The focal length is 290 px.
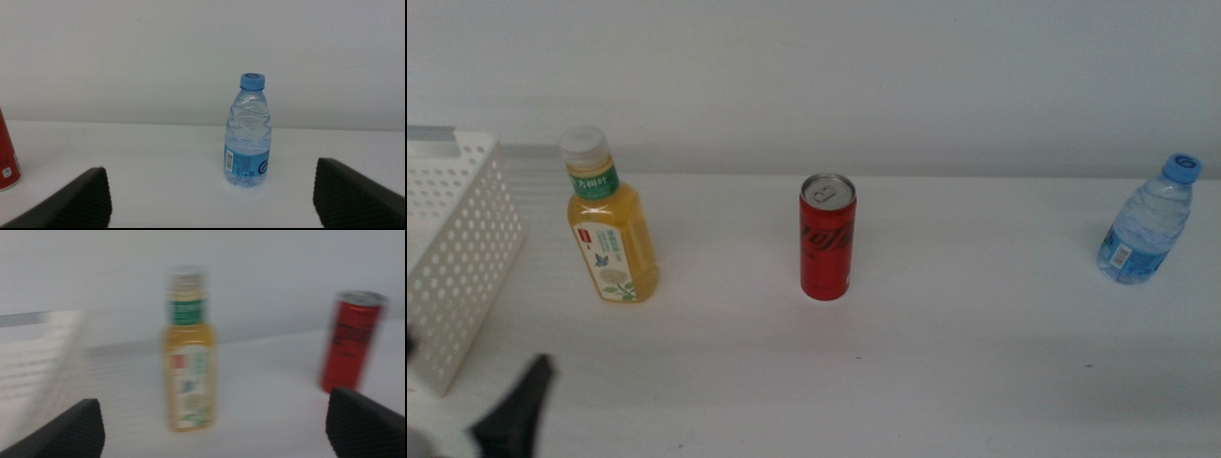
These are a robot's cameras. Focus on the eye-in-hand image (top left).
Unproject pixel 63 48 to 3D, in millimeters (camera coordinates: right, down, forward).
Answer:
(-285, -142, 609)

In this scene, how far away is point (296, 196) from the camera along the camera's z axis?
0.42 m

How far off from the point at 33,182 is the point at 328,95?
0.59 metres

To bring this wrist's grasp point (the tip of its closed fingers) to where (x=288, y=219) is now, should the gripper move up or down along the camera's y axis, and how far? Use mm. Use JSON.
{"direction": "down", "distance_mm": 105}

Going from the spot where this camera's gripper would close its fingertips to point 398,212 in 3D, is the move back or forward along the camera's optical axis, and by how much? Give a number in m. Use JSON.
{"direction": "back", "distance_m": 0.045}

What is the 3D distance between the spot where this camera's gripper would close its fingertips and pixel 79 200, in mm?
52

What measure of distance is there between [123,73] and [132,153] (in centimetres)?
20.0

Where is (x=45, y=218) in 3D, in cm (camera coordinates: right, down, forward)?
(-4.3, 2.9, 8.0)

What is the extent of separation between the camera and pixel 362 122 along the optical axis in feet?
2.16

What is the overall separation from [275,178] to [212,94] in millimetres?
255

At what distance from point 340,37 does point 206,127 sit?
12.92 inches

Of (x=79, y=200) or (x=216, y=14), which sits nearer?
(x=79, y=200)

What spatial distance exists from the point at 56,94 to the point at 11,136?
14.2cm

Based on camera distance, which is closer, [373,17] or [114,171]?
[114,171]

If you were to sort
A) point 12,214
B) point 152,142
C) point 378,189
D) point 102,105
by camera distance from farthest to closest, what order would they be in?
point 102,105 → point 152,142 → point 12,214 → point 378,189

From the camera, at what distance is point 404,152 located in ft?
1.73

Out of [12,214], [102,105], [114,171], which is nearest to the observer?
[12,214]

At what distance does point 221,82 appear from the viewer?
62.9 cm

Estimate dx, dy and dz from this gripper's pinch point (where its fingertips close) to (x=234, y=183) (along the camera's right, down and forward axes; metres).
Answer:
(0.045, 0.065, 0.289)

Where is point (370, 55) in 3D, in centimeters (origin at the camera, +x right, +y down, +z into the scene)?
(35.6, -12.5, 59.2)

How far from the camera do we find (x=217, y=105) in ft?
2.14

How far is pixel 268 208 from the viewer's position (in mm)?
396

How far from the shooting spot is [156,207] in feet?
1.30

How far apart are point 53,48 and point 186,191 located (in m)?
0.43

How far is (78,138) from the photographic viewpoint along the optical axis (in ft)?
1.83

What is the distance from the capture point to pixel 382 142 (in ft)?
1.83
